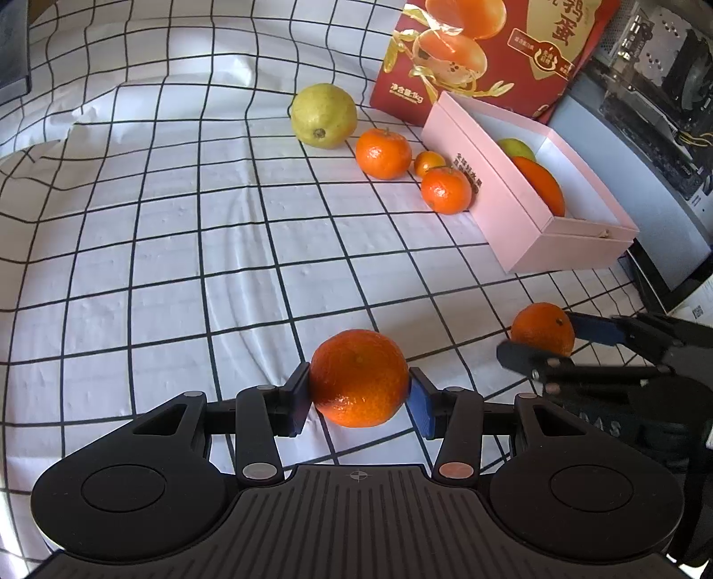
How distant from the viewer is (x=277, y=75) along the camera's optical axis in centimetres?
28.1

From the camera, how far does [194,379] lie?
0.490 ft

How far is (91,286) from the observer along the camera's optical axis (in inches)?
6.18

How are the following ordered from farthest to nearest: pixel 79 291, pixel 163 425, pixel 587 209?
1. pixel 587 209
2. pixel 79 291
3. pixel 163 425

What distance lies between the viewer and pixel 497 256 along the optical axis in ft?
0.856

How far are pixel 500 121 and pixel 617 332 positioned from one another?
0.947 ft

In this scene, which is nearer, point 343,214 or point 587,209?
point 343,214

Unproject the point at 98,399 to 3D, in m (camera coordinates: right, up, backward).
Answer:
(-0.133, -0.055, -0.126)

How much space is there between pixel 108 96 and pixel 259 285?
0.254 meters

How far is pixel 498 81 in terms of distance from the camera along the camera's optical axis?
30.5 cm

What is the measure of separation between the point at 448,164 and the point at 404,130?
0.084 metres

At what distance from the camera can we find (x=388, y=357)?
0.131 meters

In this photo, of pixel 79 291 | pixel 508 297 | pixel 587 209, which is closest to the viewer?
pixel 79 291

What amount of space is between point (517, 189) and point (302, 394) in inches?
8.61

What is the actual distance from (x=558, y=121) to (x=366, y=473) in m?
0.534

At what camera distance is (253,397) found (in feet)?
0.299

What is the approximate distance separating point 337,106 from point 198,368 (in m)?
0.222

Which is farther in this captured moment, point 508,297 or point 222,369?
point 508,297

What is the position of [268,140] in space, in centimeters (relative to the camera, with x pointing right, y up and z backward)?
(-8.0, 14.0, -27.6)

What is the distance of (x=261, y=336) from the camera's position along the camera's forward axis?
172 millimetres

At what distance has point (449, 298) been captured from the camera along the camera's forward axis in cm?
22.1

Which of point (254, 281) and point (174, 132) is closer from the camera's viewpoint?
point (254, 281)

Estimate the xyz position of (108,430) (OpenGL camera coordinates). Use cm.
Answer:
(-12.2, -6.8, -12.0)
